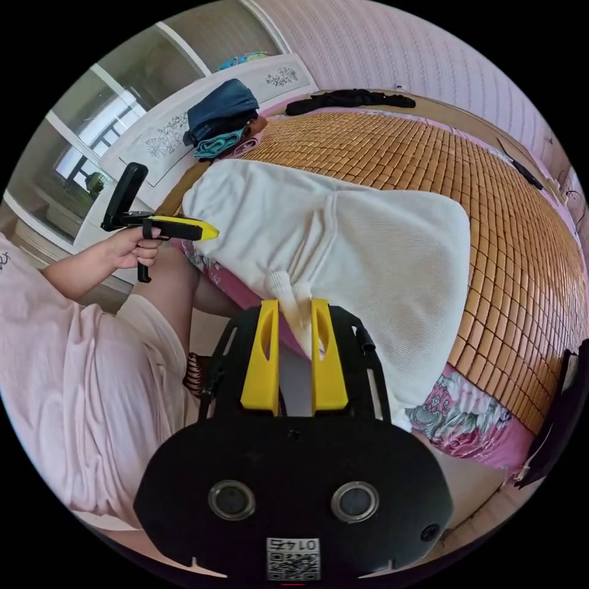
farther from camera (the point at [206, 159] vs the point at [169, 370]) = the point at [206, 159]
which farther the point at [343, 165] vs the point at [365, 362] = the point at [343, 165]
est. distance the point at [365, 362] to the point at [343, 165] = 44.4cm
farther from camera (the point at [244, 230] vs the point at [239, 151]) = the point at [239, 151]
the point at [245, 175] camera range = 35.3cm
